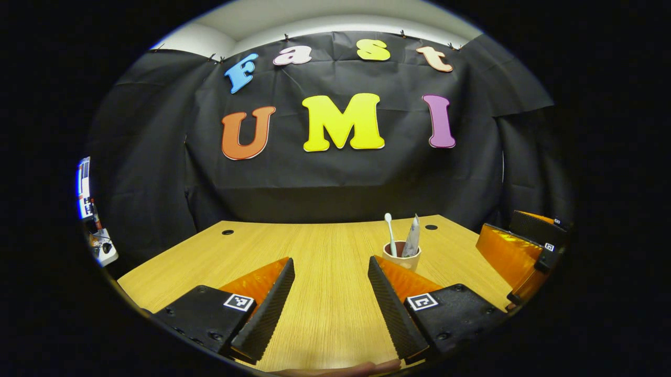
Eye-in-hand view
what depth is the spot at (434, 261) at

about 30 cm

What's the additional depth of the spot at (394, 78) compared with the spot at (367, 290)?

about 24 cm

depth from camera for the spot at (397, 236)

about 47 cm

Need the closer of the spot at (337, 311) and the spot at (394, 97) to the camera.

the spot at (337, 311)

